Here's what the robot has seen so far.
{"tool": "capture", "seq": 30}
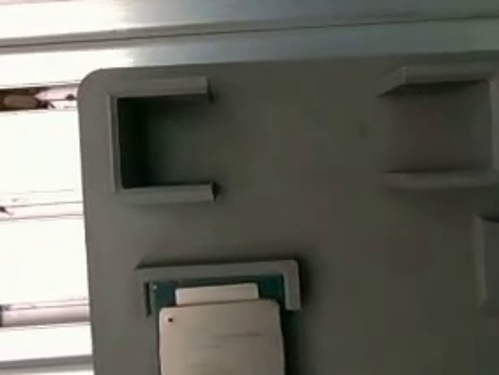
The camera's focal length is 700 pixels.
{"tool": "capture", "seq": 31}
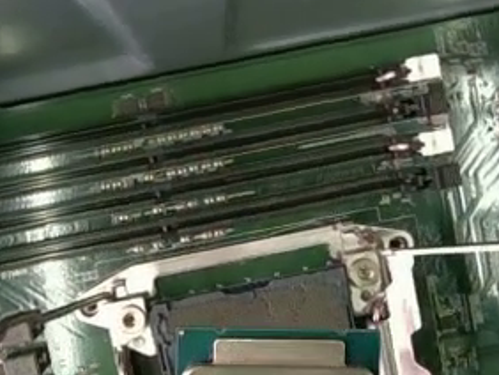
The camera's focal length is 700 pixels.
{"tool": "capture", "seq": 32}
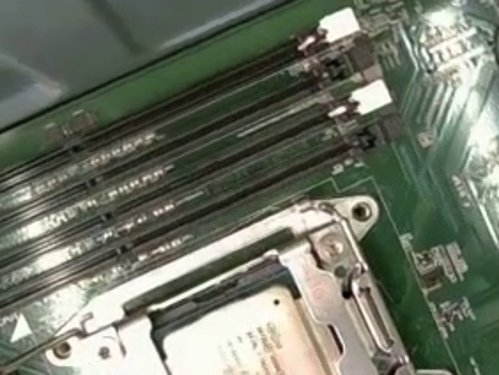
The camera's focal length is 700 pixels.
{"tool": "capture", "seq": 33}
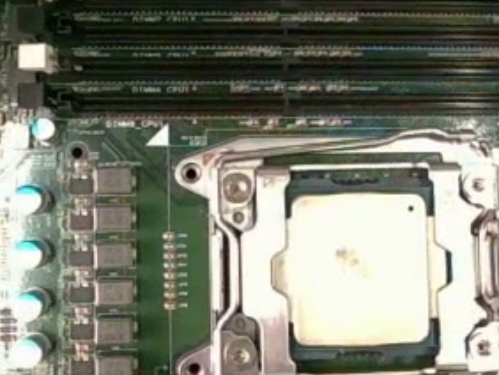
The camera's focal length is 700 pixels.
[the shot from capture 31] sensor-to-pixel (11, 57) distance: 166 millimetres
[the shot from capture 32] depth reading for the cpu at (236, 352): 197 millimetres
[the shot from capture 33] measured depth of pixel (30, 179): 200 millimetres
